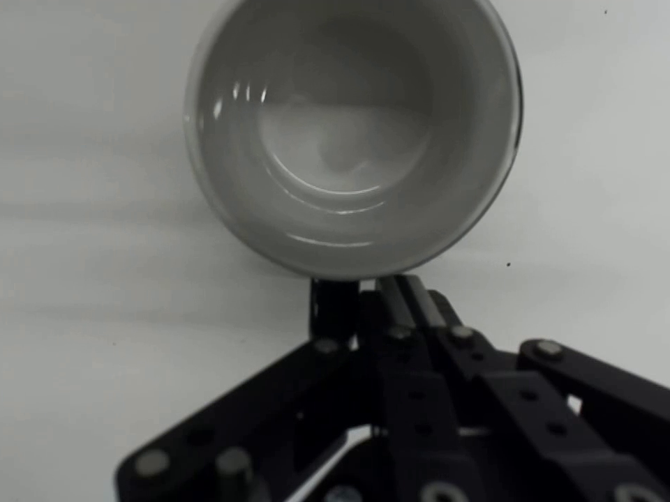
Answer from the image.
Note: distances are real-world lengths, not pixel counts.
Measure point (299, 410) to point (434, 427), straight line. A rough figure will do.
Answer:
The direct distance between point (299, 410) and point (434, 427) works out to 27 millimetres.
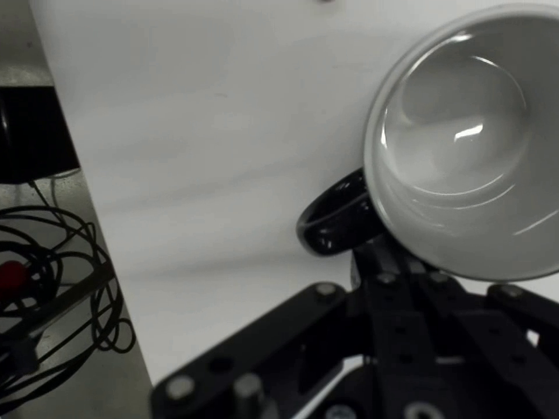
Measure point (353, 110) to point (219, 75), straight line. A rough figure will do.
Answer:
The direct distance between point (353, 110) and point (219, 75) works out to 76 millimetres.
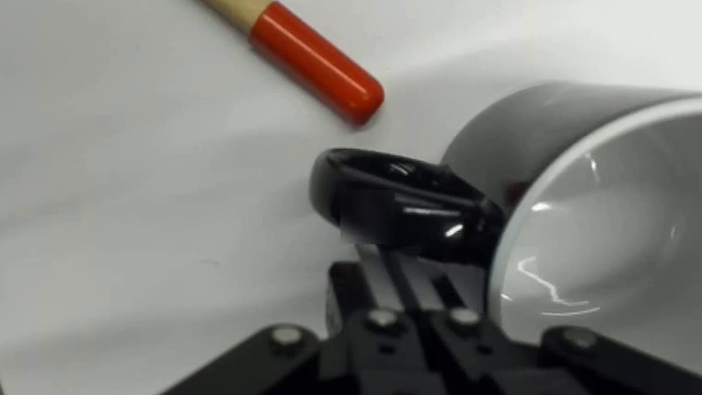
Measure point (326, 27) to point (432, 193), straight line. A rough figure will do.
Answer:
The direct distance between point (326, 27) and point (432, 193) works out to 91 millimetres.
